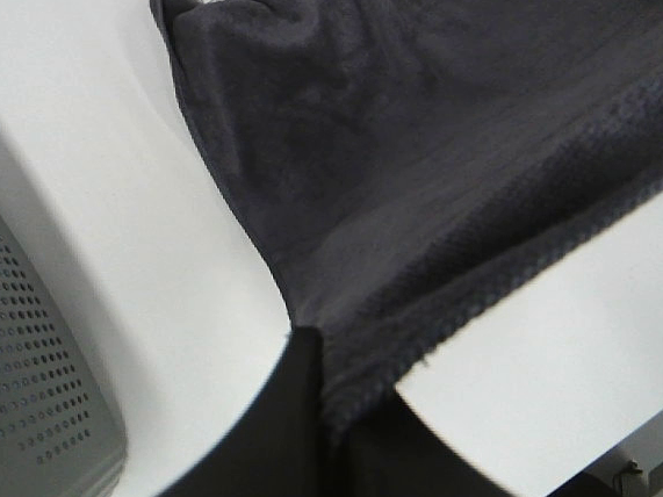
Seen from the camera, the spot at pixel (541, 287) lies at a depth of 0.428 meters.
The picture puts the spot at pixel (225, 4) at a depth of 0.428 meters.
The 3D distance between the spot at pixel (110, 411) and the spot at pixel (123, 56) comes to 0.269 meters.
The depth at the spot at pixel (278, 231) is 0.423 meters.
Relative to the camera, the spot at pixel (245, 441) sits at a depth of 0.077 meters.
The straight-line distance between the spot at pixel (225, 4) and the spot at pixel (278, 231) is 0.178 meters.
